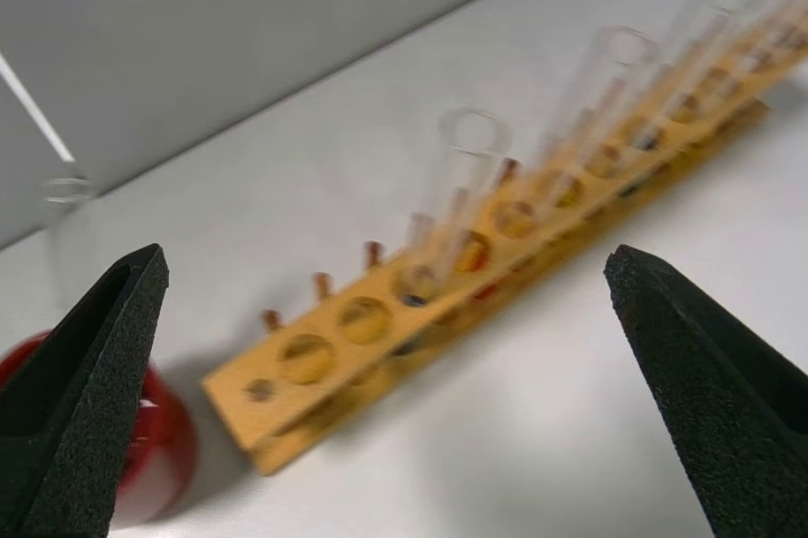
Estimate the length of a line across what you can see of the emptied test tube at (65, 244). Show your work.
Physical span: about 3.2 cm
Edges: (47, 246), (95, 241)
Span in pixels = sqrt((95 - 47)^2 + (246 - 241)^2) = 48 px
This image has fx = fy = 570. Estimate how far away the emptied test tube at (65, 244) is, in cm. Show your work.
Distance from the camera = focal length * physical span / span in pixels = 570 * 3.2 / 48 = 38.0 cm
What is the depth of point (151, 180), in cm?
39.6
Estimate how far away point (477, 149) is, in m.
0.400
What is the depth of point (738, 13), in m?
0.450
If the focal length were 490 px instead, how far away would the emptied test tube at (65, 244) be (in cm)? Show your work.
Distance from the camera = focal length * physical span / span in pixels = 490 * 3.2 / 48 = 32.7 cm
